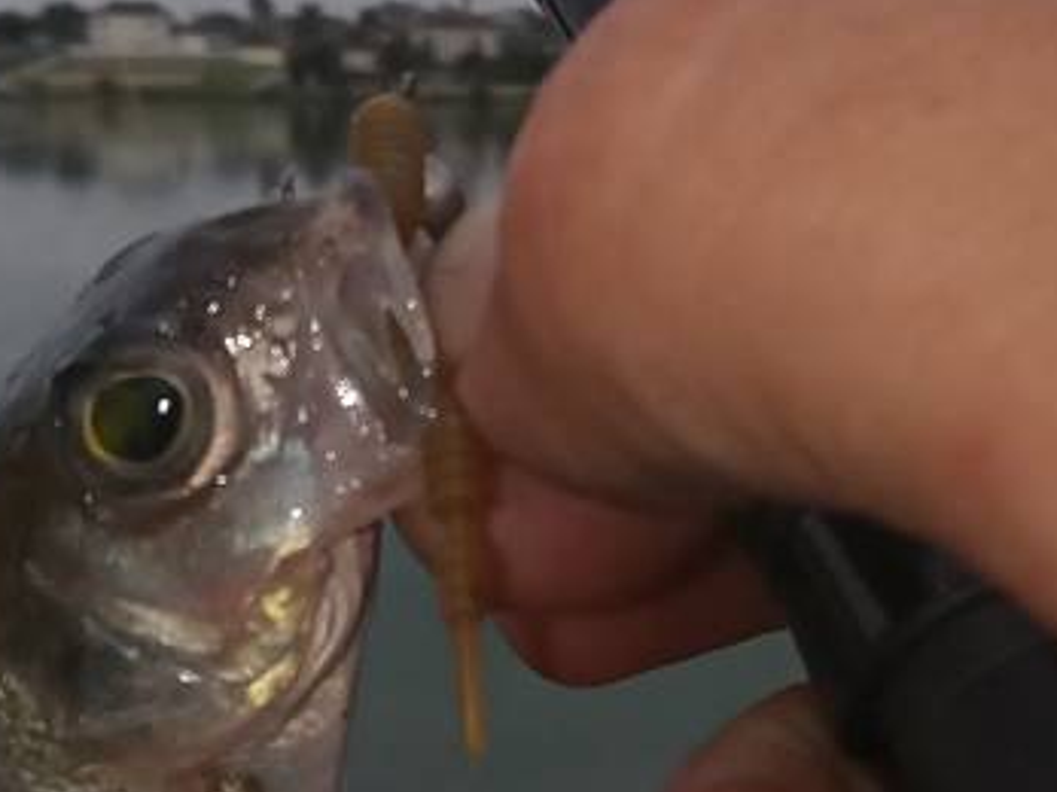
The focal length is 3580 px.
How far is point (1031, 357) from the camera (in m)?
0.19
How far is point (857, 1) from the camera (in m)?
0.20
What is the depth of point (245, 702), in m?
0.26
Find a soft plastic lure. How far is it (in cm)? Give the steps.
Location: (449, 427)
Endpoints: (388, 92), (479, 756)
Apparent size = sqrt((479 - 388)**2 + (756 - 92)**2) = 670 px
True size ~ 4.8 cm
Depth = focal length * true size / apparent size = 3580 * 4.8 / 670 = 25.6 cm
